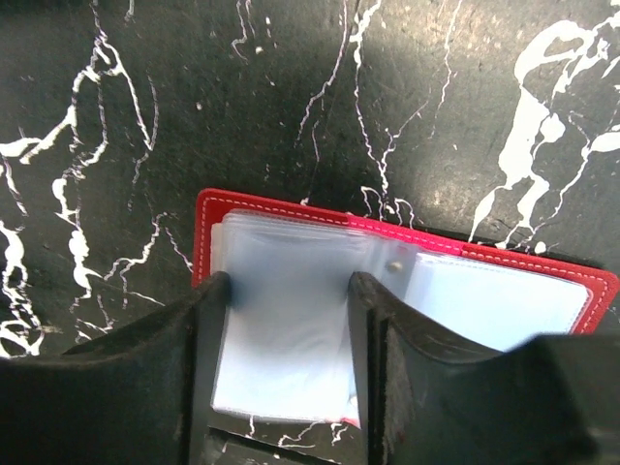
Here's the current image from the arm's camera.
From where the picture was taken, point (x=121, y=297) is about 18 centimetres away.
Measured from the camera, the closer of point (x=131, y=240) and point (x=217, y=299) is point (x=217, y=299).
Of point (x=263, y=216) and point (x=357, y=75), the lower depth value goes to point (x=357, y=75).
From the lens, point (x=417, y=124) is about 13 centimetres away.
